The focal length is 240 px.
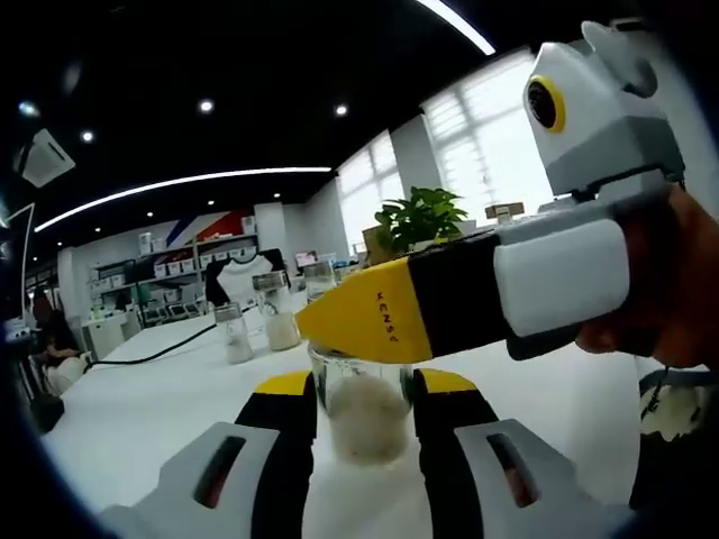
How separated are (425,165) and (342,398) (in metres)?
3.000

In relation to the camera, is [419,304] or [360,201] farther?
[360,201]

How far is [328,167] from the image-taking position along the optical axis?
13.044ft

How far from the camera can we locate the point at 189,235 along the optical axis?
13.175 feet

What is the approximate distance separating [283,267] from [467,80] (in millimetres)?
2748

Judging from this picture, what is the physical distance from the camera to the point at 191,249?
12.784 feet

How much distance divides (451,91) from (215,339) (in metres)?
3.097

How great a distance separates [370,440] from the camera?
86 mm

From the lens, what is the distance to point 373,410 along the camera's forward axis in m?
0.084

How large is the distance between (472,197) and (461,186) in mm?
184

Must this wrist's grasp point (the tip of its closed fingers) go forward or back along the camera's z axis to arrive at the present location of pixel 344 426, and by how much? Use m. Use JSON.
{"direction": "back", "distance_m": 0.037}

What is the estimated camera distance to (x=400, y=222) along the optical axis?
0.957m

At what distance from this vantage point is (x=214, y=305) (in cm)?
99.7

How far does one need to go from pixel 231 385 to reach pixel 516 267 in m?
0.297

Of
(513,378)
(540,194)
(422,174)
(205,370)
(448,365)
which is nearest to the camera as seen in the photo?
(513,378)

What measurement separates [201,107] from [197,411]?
8.372ft

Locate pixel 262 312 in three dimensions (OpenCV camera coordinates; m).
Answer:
(-0.160, 0.069, 0.331)

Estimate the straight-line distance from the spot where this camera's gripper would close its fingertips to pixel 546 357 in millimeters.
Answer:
172

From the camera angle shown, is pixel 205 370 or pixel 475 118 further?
pixel 475 118

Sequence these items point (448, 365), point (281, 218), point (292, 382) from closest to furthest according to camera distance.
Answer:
point (292, 382), point (448, 365), point (281, 218)

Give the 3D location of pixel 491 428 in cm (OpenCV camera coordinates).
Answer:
(3.9, 5.1, 5.4)

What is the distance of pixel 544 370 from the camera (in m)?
0.143

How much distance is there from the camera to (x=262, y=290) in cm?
32.4

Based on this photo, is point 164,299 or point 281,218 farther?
point 281,218

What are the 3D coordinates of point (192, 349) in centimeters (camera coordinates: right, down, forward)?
(-35.4, 16.7, 36.3)

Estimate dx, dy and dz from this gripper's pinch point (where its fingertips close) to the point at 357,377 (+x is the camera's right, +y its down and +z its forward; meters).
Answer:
(-0.001, -0.009, -0.042)

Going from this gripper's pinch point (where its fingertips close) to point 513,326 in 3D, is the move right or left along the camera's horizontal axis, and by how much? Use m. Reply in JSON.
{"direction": "right", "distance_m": 0.034}
